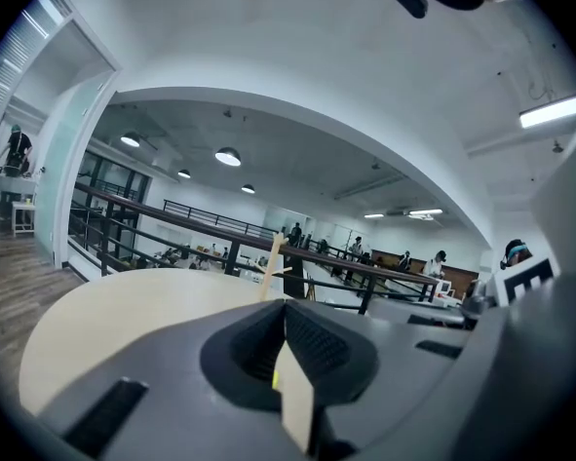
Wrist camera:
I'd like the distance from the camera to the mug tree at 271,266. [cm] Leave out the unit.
44.0
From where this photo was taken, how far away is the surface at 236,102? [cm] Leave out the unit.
101.1
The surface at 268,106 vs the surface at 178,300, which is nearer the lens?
surface at 178,300
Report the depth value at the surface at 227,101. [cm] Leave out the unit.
100.6
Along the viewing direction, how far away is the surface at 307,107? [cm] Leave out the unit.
96.9
